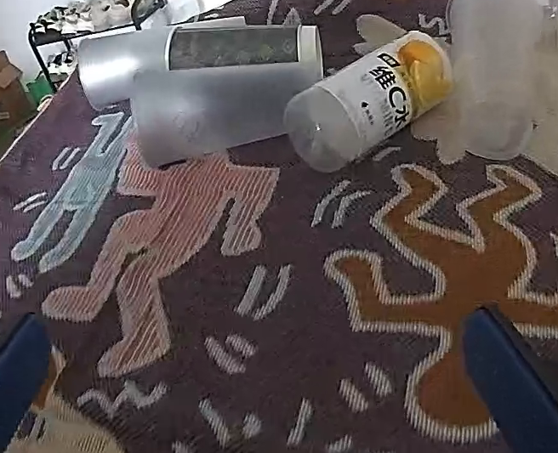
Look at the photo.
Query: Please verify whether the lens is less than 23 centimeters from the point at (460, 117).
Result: nope
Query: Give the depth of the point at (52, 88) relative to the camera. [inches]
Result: 86.7
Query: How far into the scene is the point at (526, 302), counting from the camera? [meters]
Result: 0.259
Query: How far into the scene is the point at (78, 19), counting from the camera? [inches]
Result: 74.8
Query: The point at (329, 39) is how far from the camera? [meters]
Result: 0.545
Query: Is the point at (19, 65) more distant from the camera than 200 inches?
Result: nope
